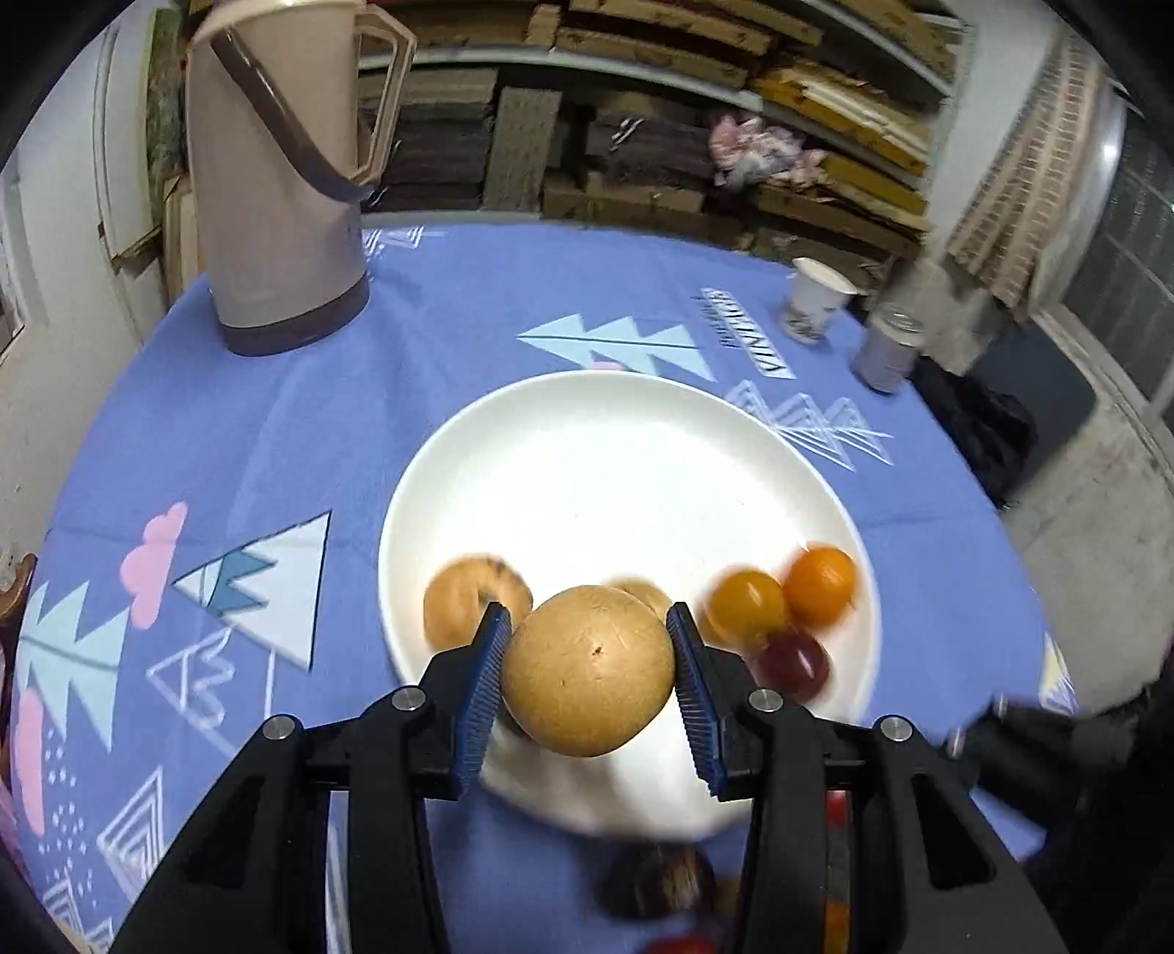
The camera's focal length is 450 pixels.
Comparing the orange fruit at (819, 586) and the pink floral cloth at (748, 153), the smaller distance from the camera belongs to the orange fruit.
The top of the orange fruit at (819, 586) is five centimetres above the table.
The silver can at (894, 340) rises nine centimetres from the table.
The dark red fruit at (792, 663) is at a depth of seventeen centimetres.
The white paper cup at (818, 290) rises eight centimetres from the table.
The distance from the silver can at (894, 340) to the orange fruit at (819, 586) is thirty-four centimetres.
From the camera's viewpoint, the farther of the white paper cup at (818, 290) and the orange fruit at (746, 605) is the white paper cup.
